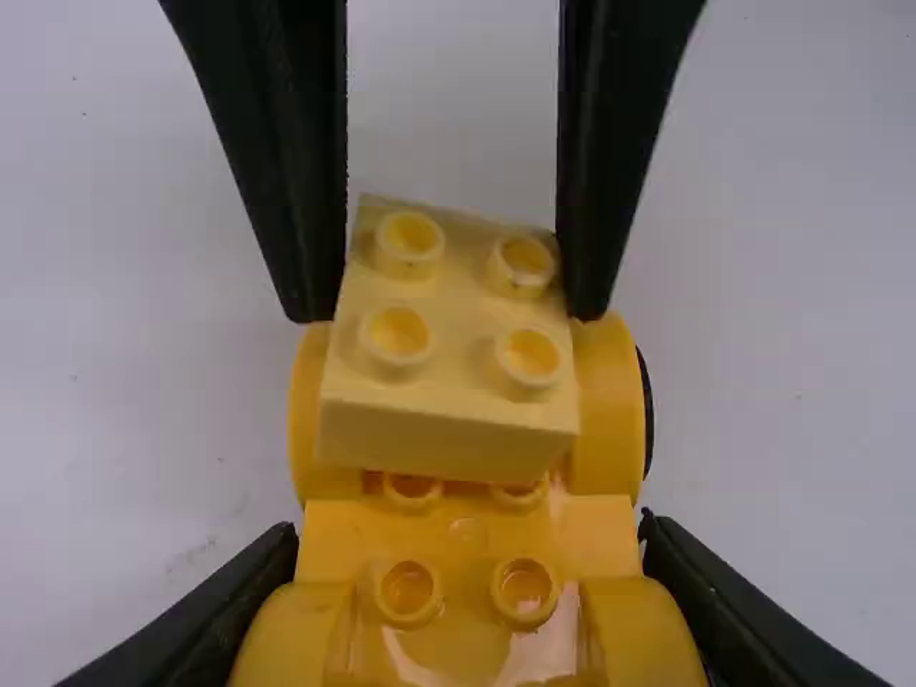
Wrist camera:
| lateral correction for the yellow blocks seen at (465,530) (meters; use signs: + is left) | 0.001 |
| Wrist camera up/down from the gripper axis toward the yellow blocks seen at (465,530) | up |
